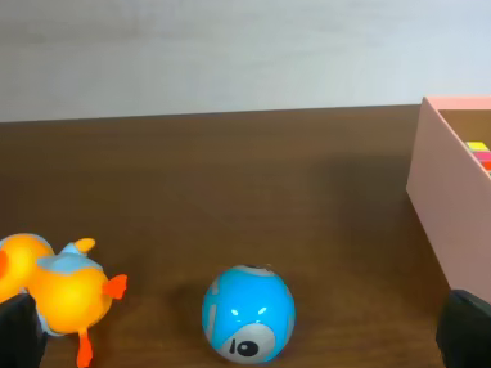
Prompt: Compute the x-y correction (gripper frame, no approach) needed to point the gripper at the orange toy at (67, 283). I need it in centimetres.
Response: left 11.5 cm and down 11.6 cm

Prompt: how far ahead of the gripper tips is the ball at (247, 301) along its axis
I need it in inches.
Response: 4.5 in

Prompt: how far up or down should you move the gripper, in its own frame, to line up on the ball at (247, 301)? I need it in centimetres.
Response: down 10.5 cm

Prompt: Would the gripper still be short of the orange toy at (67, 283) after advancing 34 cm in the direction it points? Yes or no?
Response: no

